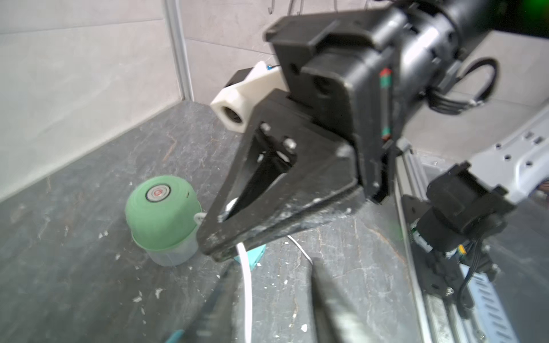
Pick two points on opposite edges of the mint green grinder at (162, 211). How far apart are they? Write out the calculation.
True size ≈ 12.4 cm
Edges: (148, 179), (184, 261)
Apparent size = √((184 - 148)² + (261 - 179)²) = 90 px
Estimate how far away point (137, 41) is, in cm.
53.4
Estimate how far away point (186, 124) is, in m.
0.583
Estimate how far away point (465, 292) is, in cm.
29.1
